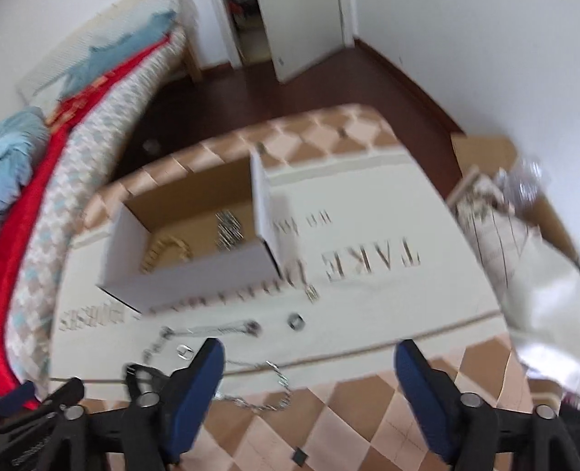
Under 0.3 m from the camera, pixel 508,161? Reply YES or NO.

NO.

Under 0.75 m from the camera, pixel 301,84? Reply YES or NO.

NO.

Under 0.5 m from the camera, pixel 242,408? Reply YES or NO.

YES.

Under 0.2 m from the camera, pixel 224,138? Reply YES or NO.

NO.

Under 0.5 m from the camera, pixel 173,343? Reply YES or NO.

YES.

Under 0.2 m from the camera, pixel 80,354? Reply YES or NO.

NO.

